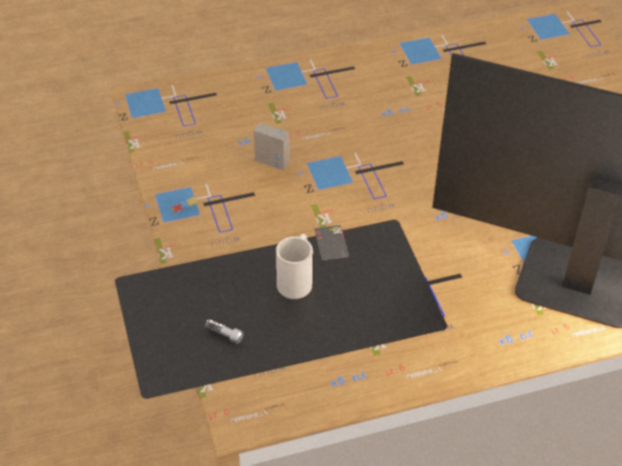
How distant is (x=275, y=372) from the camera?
2.056 m

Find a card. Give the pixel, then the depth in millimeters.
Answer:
(331,242), 2266 millimeters

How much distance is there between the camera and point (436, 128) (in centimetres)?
249.3

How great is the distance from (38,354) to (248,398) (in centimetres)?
122.4

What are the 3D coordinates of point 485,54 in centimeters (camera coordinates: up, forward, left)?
(41.3, 266.5, -40.4)

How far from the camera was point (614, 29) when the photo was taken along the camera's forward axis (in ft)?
13.273

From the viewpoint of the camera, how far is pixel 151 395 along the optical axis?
2.019 m

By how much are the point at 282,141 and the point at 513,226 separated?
50.6cm

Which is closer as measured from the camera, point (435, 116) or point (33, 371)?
point (435, 116)

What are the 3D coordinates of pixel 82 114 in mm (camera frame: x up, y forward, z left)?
(385, 3720, 739)

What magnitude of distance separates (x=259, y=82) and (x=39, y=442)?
1.077 metres

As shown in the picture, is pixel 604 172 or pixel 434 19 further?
pixel 434 19

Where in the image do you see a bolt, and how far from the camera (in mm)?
(225, 331), 2092 mm

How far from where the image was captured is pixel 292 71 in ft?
8.589

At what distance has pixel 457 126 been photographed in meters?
2.032

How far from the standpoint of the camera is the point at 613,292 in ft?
7.136

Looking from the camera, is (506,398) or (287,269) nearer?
(506,398)

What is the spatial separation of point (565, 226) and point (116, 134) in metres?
1.915

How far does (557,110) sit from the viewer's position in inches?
75.80
